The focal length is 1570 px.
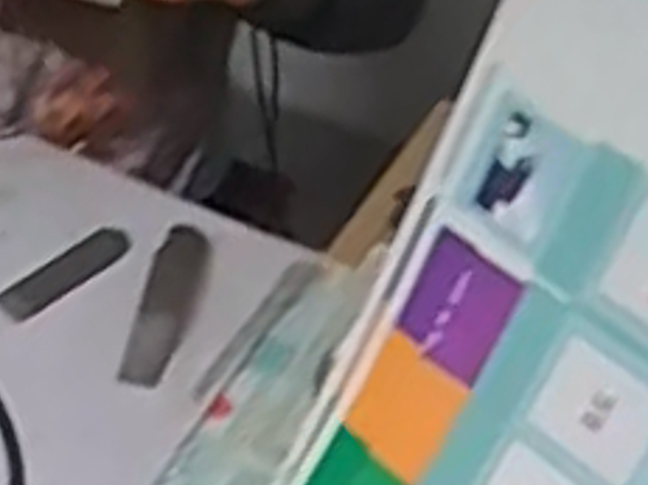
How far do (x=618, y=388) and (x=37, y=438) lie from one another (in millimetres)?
388

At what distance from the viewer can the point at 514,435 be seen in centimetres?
91.3

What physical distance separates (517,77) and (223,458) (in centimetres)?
32.2

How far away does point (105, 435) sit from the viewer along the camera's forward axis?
104.0 cm

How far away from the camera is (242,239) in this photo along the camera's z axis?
1203 mm

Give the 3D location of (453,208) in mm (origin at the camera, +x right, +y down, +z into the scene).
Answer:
(73, -19, 928)

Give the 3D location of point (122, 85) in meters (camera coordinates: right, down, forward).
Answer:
(-0.173, -0.135, 1.341)

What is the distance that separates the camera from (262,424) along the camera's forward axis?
1.07m

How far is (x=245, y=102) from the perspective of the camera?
160.1 centimetres

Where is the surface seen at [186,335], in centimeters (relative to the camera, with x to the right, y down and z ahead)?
(-9.8, 6.6, 111.5)

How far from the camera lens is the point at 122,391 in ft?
3.51

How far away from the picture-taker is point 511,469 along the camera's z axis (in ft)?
3.01

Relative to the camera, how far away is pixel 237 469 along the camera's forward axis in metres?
1.03

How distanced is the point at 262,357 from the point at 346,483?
0.502ft

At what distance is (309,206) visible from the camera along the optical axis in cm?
173.3
